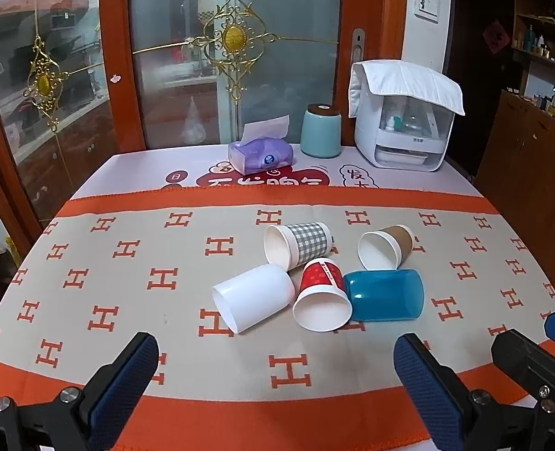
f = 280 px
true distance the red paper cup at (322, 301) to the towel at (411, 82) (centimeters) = 57.5
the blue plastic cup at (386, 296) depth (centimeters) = 32.6
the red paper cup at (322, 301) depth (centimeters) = 32.3
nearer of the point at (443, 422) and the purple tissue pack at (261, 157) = point at (443, 422)
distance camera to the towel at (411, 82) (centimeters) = 56.7
